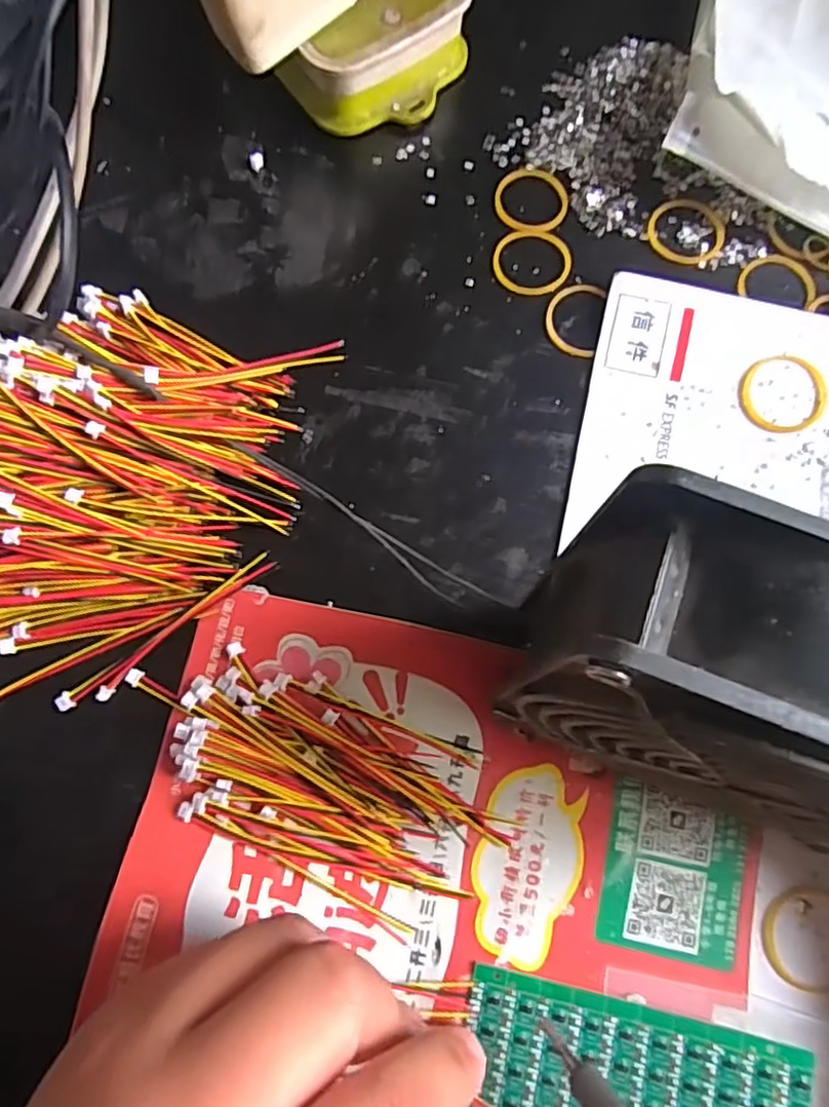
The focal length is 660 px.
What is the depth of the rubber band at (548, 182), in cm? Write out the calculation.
Endpoints: (493, 200), (569, 200)
True size: about 3.1 cm
Apparent size = 569 - 493 = 76 px
Depth = focal length * true size / apparent size = 660 * 3.1 / 76 = 26.9 cm
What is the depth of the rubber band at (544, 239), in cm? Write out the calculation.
Endpoints: (491, 264), (572, 264)
True size: about 3.2 cm
Apparent size = 572 - 491 = 81 px
Depth = focal length * true size / apparent size = 660 * 3.2 / 81 = 26.1 cm
